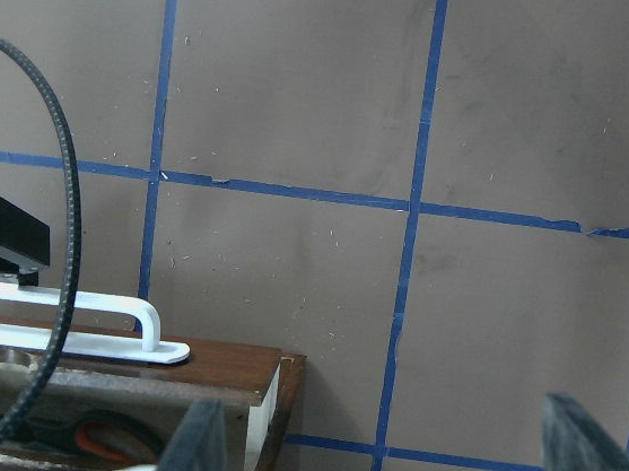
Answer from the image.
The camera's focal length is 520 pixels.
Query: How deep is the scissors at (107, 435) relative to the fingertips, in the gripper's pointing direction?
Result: 191 mm
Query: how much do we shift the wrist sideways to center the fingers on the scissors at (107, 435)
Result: Left by 175 mm
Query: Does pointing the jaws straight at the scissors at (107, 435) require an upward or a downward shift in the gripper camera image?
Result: Down
